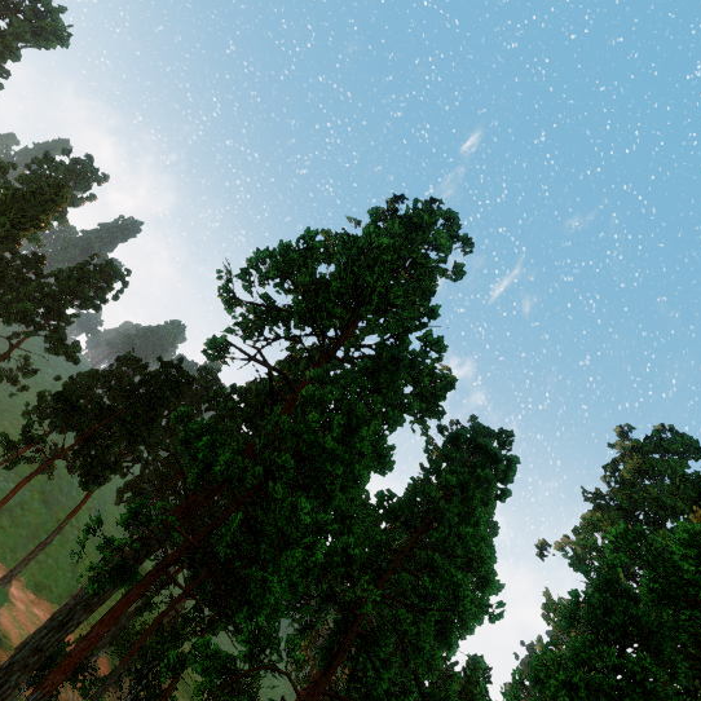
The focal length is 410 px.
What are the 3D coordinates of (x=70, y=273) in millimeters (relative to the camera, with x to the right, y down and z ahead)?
(-35117, -9604, 49652)

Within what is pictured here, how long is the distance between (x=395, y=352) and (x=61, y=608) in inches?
1372

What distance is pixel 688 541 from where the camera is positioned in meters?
13.3

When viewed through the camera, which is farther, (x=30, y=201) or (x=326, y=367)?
(x=30, y=201)

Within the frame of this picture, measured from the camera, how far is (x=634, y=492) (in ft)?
167

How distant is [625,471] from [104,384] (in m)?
63.0

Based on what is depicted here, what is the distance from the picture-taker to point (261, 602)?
16.9 meters

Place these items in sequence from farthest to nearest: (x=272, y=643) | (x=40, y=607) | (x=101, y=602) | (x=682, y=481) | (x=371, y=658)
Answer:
(x=682, y=481)
(x=40, y=607)
(x=101, y=602)
(x=371, y=658)
(x=272, y=643)

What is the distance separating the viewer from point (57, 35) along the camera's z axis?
227 feet

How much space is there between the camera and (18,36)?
6508cm

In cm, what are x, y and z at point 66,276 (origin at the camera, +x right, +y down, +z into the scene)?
(-3517, -917, 4902)

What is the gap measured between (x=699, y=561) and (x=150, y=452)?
5079 cm

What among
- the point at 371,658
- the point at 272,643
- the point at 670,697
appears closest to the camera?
the point at 670,697

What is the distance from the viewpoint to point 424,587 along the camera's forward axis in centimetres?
1871

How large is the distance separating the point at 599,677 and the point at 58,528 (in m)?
47.2

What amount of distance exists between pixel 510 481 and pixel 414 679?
37.6 ft

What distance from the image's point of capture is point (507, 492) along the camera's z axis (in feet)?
81.4

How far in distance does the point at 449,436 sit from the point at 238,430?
22.8 meters

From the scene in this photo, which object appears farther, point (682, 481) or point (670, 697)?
point (682, 481)

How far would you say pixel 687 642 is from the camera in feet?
48.8

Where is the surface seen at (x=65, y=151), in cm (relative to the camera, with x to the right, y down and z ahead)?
(-4470, -3101, 6202)

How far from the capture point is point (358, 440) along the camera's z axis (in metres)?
20.6

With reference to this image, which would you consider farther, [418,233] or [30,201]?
[30,201]
